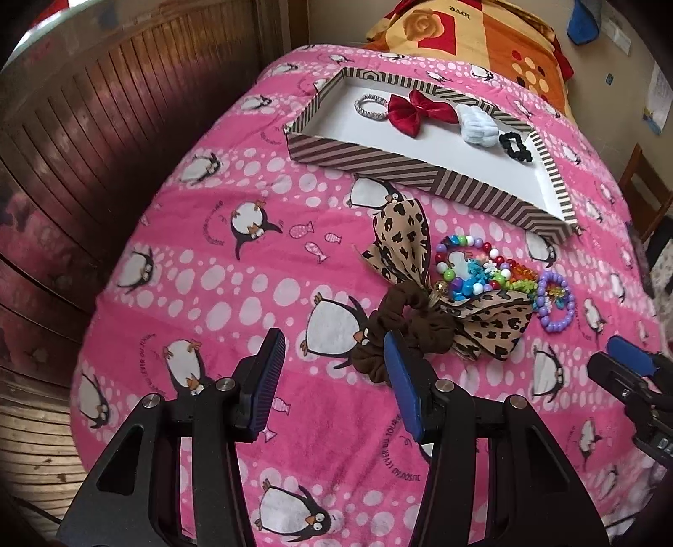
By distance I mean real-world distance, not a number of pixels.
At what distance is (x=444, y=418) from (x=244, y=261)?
0.179 m

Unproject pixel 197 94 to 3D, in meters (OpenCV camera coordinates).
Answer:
(-0.268, -0.357, 0.367)

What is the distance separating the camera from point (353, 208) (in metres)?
0.226

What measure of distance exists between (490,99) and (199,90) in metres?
0.559

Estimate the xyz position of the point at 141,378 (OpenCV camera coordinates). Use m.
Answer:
(-0.150, 0.081, 0.151)

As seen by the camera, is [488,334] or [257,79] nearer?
[488,334]

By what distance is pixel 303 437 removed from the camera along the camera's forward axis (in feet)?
0.473

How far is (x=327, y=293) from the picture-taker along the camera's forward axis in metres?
0.189

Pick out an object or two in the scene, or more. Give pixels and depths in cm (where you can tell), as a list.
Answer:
- silver bracelet [370, 105]
- leopard-print bow [488, 324]: 15.6 cm
- dark wooden panelled wall [105, 126]
- striped tray [420, 177]: 22.0 cm

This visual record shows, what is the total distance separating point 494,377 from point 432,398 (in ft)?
0.438

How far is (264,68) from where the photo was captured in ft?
1.713

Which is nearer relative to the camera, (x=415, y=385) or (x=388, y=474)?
(x=415, y=385)

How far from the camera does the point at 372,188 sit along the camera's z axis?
9.37 inches

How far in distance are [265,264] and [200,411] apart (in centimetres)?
14.6

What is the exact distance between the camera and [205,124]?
44.1 cm

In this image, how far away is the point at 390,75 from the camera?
30.5 cm

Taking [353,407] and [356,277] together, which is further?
[356,277]

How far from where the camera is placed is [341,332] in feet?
0.581
